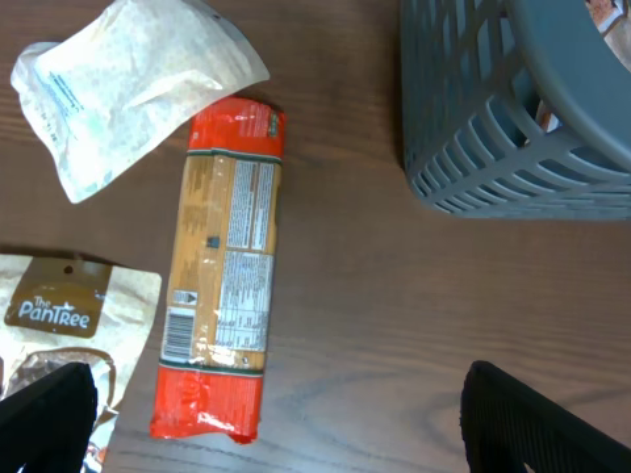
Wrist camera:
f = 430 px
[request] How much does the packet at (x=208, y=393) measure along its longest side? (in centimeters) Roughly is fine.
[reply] Roughly 28 cm.
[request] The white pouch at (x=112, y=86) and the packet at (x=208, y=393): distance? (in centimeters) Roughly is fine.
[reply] Roughly 27 cm.
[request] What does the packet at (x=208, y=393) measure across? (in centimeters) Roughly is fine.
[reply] Roughly 8 cm.
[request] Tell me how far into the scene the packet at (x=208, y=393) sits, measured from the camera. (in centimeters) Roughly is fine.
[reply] Roughly 34 cm.
